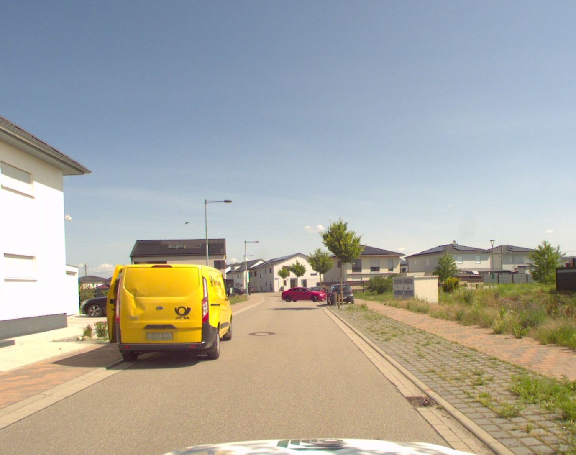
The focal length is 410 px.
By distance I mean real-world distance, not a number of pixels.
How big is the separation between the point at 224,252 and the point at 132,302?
55.4m

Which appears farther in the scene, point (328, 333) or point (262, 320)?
point (262, 320)

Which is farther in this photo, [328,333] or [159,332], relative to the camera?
[328,333]

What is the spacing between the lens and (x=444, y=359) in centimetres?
728

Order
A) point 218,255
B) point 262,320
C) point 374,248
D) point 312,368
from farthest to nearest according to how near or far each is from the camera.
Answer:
1. point 374,248
2. point 218,255
3. point 262,320
4. point 312,368

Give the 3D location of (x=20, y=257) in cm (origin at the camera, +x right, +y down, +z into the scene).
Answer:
(-825, 97, 1291)

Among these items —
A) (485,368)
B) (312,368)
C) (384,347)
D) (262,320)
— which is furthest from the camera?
(262,320)

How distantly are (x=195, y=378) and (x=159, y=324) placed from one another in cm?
151

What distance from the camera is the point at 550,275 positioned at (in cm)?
3815

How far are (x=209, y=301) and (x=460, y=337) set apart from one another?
20.8 ft

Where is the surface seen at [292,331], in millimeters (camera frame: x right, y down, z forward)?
(170, 3421, 13220)

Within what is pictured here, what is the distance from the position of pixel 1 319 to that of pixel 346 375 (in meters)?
10.4

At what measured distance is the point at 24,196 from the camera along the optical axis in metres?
13.3

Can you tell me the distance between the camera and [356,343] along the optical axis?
10.0 meters

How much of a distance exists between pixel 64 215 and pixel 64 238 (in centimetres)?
83

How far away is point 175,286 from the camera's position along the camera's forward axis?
7819 mm

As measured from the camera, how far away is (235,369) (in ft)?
23.9

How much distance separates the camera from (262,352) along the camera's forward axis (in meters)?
9.15

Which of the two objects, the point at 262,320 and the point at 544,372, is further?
the point at 262,320

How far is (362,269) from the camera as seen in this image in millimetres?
64908

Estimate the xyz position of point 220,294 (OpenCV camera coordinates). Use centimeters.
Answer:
(-152, 152, 920)

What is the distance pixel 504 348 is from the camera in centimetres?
807

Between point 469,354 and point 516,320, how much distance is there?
13.7 feet
